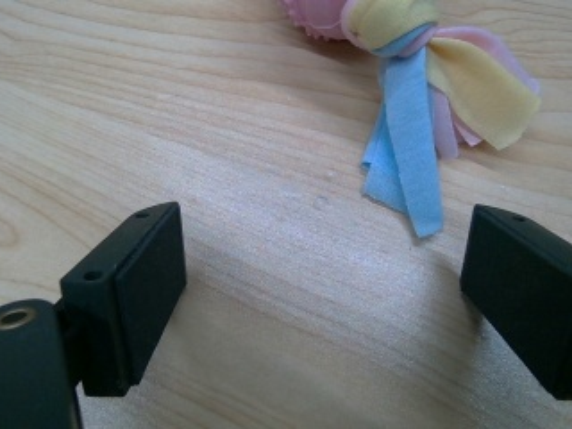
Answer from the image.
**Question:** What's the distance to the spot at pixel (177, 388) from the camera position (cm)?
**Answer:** 9.0

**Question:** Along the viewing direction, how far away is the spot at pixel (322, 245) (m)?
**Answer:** 0.106

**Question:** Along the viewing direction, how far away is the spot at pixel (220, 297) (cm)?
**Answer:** 10.0

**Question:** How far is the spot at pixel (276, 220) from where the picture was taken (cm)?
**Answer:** 11.0

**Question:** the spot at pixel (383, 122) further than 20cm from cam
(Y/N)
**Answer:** N

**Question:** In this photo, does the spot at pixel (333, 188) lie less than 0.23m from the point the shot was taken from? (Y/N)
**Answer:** Y

